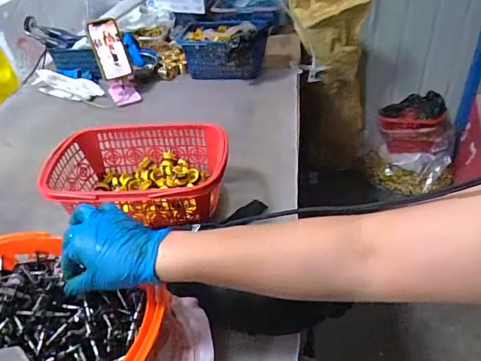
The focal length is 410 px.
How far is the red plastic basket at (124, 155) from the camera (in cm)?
69.1
